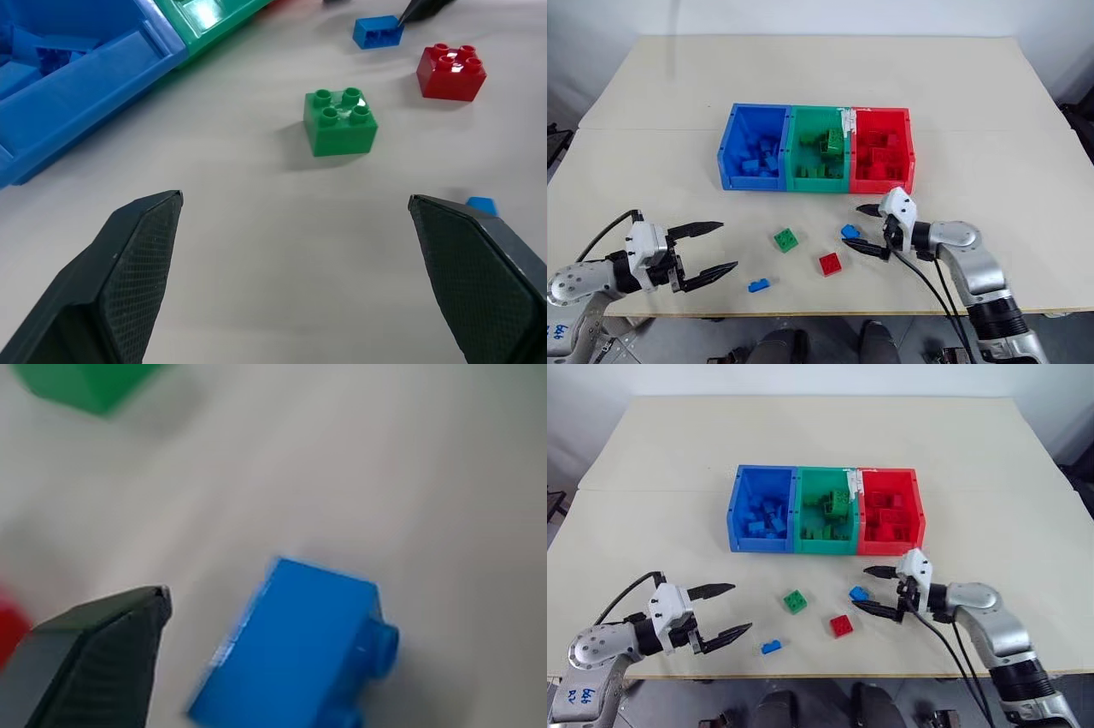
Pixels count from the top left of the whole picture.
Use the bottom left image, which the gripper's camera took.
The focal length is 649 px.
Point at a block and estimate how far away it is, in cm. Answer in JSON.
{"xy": [291, 671], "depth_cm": 10.1}
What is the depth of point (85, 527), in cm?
14.8
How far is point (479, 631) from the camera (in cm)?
11.7
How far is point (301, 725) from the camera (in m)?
0.10
